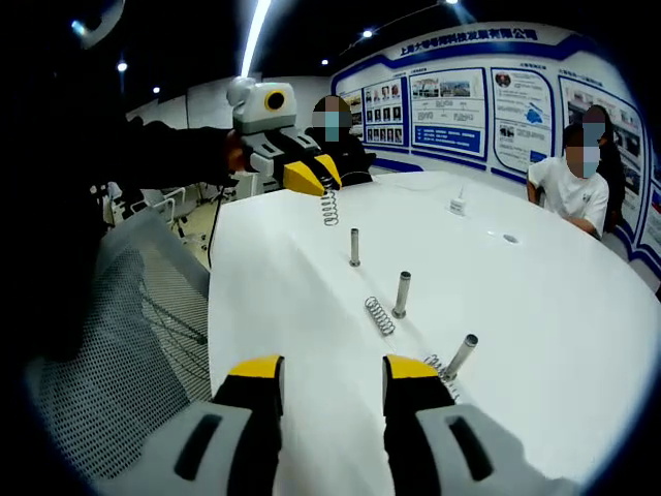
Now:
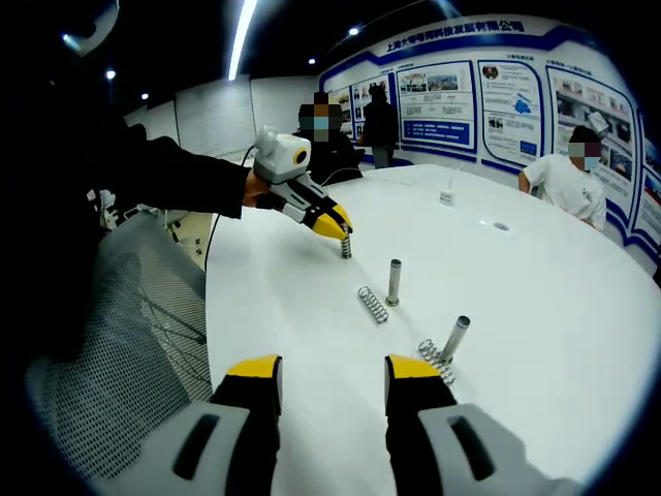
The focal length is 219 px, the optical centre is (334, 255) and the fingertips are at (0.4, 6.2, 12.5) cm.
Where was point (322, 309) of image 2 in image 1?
[327, 317]
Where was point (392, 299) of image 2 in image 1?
[399, 310]
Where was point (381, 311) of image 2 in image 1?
[388, 323]
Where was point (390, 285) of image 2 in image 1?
[398, 297]
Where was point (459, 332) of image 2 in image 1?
[466, 350]
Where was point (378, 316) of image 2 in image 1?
[385, 328]
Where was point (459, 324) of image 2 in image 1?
[466, 343]
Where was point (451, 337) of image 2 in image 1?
[458, 354]
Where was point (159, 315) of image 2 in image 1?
[160, 314]
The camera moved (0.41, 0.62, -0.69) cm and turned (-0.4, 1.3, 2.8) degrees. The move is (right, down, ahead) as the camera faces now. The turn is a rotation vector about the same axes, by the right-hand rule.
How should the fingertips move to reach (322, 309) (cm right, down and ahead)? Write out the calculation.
Match in image 1: (327, 317)
Lens distortion: small
Corrected for the turn = (327, 317) rotated by (0.4, -1.3, -2.8) degrees = (325, 316)
Shift in y = 316 − 309 = 7 px, too small to triangulate
Depth by eye ≈ 25.2 cm
Right of the camera ≈ -1.3 cm
Down from the camera ≈ 6.4 cm
Offset = (right, down, depth) − fingertips = (-1.3, 6.4, 25.2) − (0.4, 6.2, 12.5) = (-1.7, 0.2, 12.7) cm
Would closing now pinch that exact spot? no
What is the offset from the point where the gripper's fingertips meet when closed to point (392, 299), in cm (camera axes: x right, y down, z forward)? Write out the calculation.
Match in image 1: (399, 310)
Lens distortion: small
Corrected for the turn = (399, 310) rotated by (0.4, -1.3, -2.8) degrees = (396, 305)
Shift in y = 305 − 299 = 6 px, too small to triangulate
Depth by eye ≈ 24.3 cm
Right of the camera ≈ 6.8 cm
Down from the camera ≈ 5.1 cm
Offset = (right, down, depth) − fingertips = (6.8, 5.1, 24.3) − (0.4, 6.2, 12.5) = (6.4, -1.1, 11.8) cm
Would closing now pinch that exact spot? no
